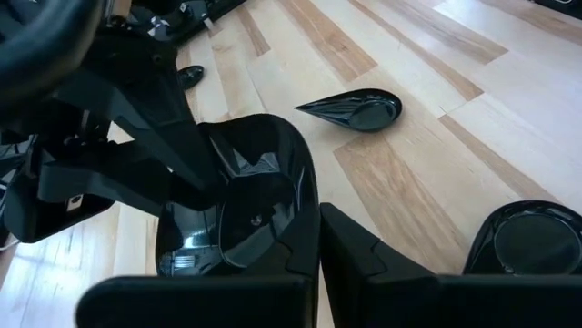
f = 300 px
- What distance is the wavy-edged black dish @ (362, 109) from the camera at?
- ~27.8 cm
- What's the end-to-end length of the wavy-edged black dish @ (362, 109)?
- ~9.7 cm
